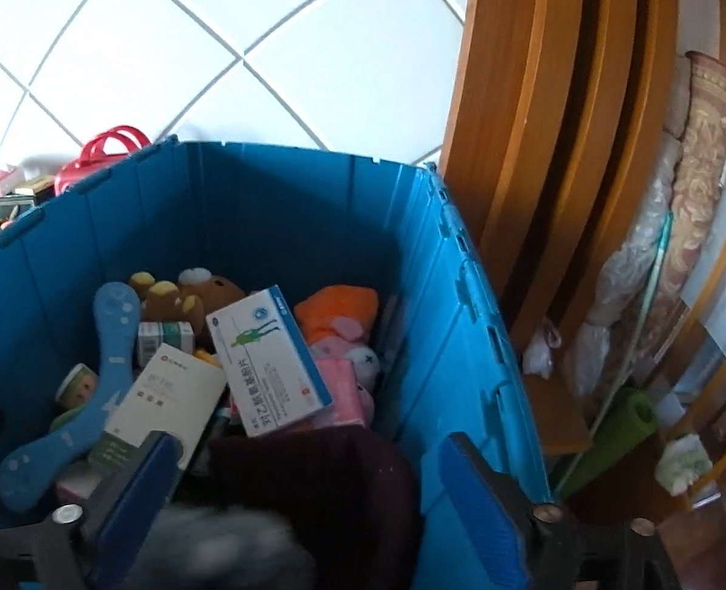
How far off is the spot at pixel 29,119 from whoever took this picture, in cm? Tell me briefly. The spot at pixel 29,119 sits 53.3 centimeters from the camera.
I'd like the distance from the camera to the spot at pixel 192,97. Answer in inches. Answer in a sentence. The spot at pixel 192,97 lies at roughly 25.4 inches from the camera.
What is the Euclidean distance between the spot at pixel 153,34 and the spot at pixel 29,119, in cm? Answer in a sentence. Measured in 3D, the distance from the spot at pixel 153,34 to the spot at pixel 29,119 is 36.6 centimeters.
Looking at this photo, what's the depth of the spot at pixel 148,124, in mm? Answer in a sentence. The distance from the camera to the spot at pixel 148,124 is 652 millimeters.
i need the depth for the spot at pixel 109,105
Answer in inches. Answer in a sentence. In this image, the depth of the spot at pixel 109,105 is roughly 23.6 inches.
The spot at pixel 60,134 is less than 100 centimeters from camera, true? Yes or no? Yes
